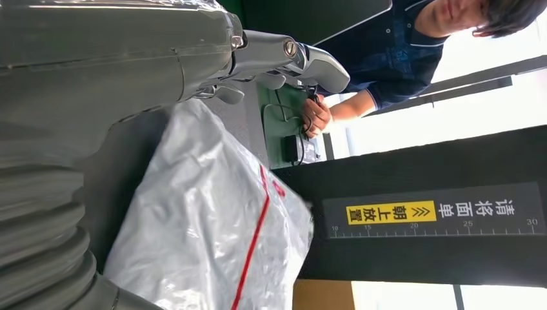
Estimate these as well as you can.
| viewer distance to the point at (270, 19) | 46 centimetres |
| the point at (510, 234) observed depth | 26 centimetres |
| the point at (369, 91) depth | 108 centimetres |
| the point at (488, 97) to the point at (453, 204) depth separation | 217 centimetres |
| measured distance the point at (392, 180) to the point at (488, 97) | 283 centimetres |
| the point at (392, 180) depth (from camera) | 31 centimetres |
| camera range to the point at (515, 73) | 235 centimetres |
